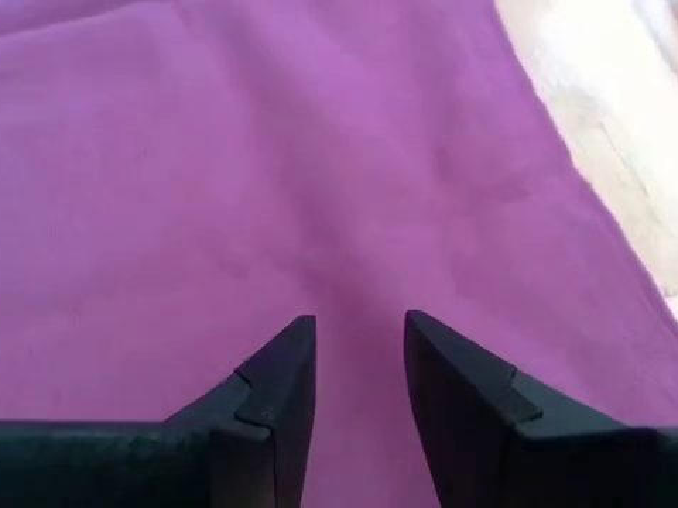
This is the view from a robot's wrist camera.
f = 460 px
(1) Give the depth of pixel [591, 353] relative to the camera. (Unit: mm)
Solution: Roughly 142 millimetres.
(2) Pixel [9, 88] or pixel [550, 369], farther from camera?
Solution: Pixel [9, 88].
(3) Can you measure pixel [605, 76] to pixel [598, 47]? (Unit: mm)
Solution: Roughly 15 millimetres.
